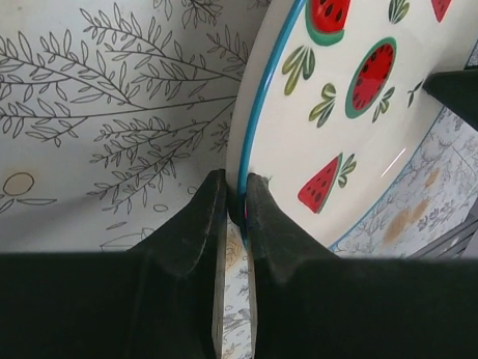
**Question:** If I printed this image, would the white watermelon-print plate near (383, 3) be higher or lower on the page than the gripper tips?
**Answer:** higher

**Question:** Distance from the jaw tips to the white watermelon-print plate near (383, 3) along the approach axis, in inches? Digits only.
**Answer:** 3.4

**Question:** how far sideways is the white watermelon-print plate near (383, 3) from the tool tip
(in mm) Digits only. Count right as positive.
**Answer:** 68

